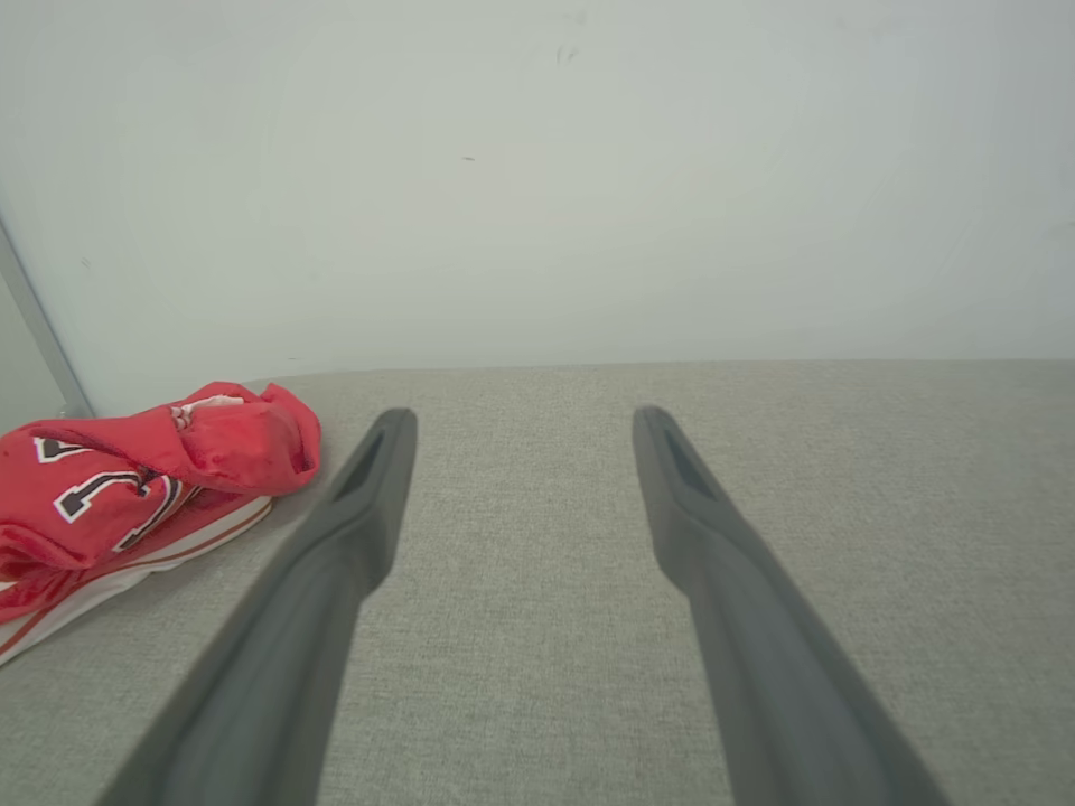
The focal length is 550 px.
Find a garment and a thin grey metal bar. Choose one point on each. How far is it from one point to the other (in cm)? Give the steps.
Garment: at (115, 496), depth ~ 23.9 cm
Thin grey metal bar: at (50, 359), depth ~ 72.9 cm
Gap across the image ~ 48.5 cm
Depth gap = 72.9 - 23.9 = 49.0 cm
Total distance = sqrt(gap across the image**2 + depth gap**2) = sqrt(48.5**2 + 49.0**2) = 68.9 cm
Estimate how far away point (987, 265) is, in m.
0.589
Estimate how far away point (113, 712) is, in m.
0.222
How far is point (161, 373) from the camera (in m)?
0.755
